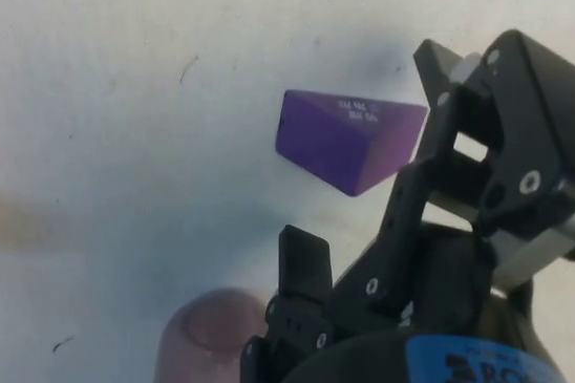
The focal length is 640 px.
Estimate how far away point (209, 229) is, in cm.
29.2
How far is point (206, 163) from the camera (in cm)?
26.9
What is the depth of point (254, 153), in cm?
26.7
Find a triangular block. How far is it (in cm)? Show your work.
Position in the image: (347, 140)
Edges: (341, 191), (355, 98)
Span in pixels = √((355 - 341)² + (191 - 98)²) = 94 px
Actual span ≈ 3.6 cm
Depth = focal length · actual span / span in pixels = 640 · 3.6 / 94 = 24.5 cm
